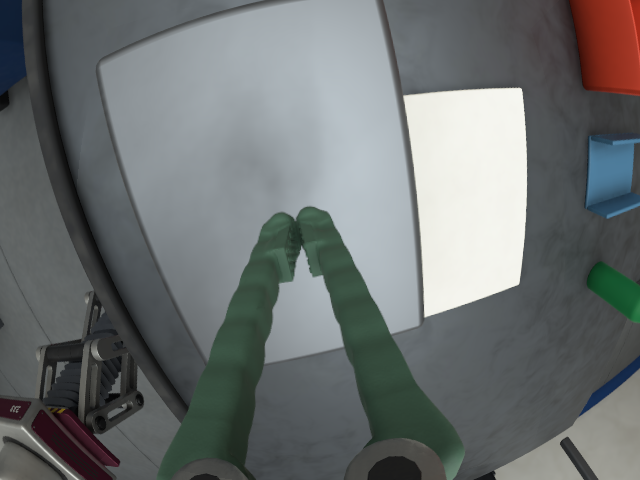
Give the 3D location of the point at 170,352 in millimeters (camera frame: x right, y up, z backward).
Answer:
(-226, -170, -414)

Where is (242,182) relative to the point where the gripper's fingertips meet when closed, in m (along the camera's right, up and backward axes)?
(-0.042, 0.035, -0.037)

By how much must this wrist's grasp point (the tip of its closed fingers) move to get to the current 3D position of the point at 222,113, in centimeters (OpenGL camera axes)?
(-5.3, 8.0, -1.7)

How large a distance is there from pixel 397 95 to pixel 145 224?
0.208m

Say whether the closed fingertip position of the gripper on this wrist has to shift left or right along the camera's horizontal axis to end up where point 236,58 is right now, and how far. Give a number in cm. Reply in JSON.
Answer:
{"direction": "left", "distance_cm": 4.3}

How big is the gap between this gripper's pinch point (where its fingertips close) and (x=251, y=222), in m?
0.062

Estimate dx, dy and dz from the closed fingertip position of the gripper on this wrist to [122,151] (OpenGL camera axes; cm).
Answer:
(-13.1, 6.0, -1.5)

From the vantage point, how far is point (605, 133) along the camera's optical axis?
0.363 metres

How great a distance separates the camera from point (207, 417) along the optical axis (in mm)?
62

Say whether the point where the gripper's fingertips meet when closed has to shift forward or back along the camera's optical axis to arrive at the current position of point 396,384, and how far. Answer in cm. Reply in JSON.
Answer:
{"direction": "back", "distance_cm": 11.0}

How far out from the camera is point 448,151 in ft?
1.100

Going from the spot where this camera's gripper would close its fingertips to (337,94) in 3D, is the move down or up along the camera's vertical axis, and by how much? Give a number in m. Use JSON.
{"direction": "up", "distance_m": 0.094}

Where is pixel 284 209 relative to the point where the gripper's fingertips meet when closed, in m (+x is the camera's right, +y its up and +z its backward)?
(-0.013, 0.017, -0.048)

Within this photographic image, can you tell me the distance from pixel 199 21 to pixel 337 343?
0.927ft

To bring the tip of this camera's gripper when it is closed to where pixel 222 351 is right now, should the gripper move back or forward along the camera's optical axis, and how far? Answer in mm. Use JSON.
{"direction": "back", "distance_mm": 90}

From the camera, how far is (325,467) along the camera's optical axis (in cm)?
59.0

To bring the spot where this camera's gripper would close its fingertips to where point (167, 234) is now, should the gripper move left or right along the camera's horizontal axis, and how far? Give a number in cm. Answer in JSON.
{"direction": "left", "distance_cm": 10.3}

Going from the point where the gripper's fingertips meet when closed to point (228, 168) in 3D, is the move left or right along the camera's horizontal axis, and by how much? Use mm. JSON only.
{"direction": "left", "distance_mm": 51}

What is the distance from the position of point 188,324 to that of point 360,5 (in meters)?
0.285

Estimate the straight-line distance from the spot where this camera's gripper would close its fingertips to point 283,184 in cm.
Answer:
5.5
